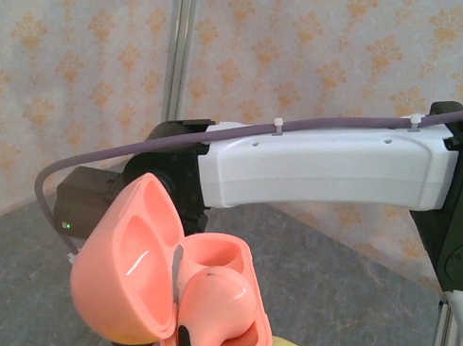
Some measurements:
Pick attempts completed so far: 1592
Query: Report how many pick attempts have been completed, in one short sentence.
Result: 1592 pick attempts have been completed so far.
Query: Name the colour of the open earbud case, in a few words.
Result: Coral pink
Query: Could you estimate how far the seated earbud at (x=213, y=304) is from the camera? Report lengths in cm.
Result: 6.6 centimeters
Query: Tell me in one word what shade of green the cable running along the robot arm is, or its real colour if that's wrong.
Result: Purple
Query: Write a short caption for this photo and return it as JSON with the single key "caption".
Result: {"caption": "An open earbud case in front of a robot arm, with patterned wallpaper behind"}
